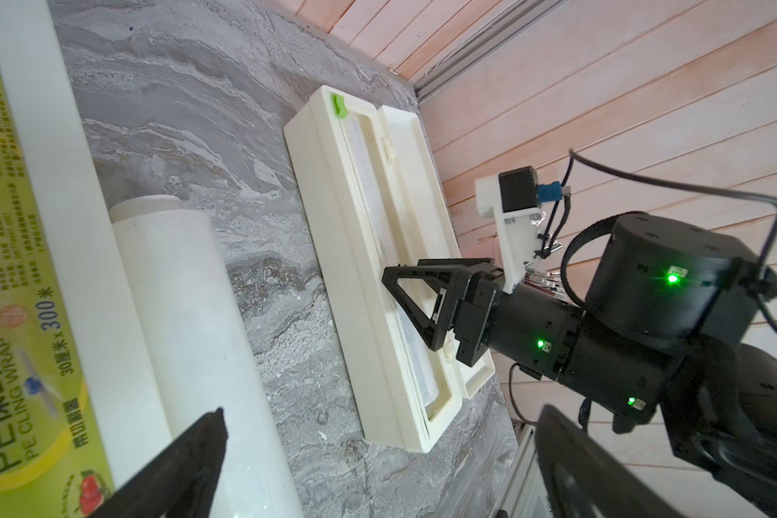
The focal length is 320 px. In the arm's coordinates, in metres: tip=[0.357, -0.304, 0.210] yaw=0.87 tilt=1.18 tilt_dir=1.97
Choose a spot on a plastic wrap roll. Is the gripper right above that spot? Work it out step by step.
Plastic wrap roll: at (200, 350)
Spot straight below the gripper: (164, 425)
Error right in the image: about -0.013 m (measured parallel to the ground, though from here the point appears right of the landing spot)
Error up in the image: about 0.034 m
Image right, in the arm's axes = (cos(yaw), sin(yaw)) = (cos(0.87), sin(0.87)) = (0.645, 0.764)
Image up, in the arm's axes = (-sin(yaw), cos(yaw)) = (-0.764, 0.645)
Move = error right * image right + error up * image up = -0.013 * (0.645, 0.764) + 0.034 * (-0.764, 0.645) = (-0.034, 0.012) m
Target = tip + move = (0.357, -0.304) + (-0.034, 0.012) = (0.323, -0.292) m
Distance to move = sqrt((-0.034)^2 + 0.012^2) = 0.036 m
Lined up (within 0.02 m)? 0.036 >= 0.02, so no
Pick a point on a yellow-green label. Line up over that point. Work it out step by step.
Yellow-green label: at (36, 450)
Spot straight below the gripper: (164, 425)
Error right in the image: about -0.065 m
Error up in the image: about -0.008 m
Image right, in the arm's axes = (cos(yaw), sin(yaw)) = (cos(0.87), sin(0.87)) = (0.645, 0.764)
Image up, in the arm's axes = (-sin(yaw), cos(yaw)) = (-0.764, 0.645)
Move = error right * image right + error up * image up = -0.065 * (0.645, 0.764) + (-0.008) * (-0.764, 0.645) = (-0.036, -0.055) m
Target = tip + move = (0.357, -0.304) + (-0.036, -0.055) = (0.321, -0.359) m
Distance to move = sqrt((-0.036)^2 + (-0.055)^2) = 0.066 m
Lined up already (within 0.02 m)? 0.066 >= 0.02, so no
